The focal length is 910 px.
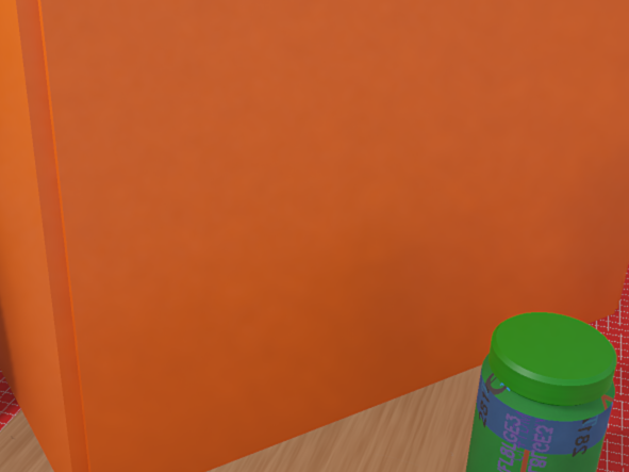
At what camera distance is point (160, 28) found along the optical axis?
373mm

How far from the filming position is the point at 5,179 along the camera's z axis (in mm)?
429

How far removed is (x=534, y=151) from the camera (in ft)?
1.733

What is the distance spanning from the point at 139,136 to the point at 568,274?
32.8 cm

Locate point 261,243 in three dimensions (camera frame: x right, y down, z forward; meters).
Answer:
(-0.026, 0.004, 0.449)

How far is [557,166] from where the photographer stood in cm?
54.5

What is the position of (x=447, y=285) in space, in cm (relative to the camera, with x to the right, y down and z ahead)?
(7.9, 2.9, 53.8)

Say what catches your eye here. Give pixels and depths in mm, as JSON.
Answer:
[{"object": "jar", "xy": [541, 408], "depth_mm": 409}]

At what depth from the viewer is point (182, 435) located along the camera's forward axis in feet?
1.561

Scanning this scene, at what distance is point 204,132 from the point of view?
40.5 cm

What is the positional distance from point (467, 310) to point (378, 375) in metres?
0.070

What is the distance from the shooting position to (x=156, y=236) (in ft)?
1.362

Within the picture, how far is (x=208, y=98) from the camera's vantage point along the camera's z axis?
399 mm
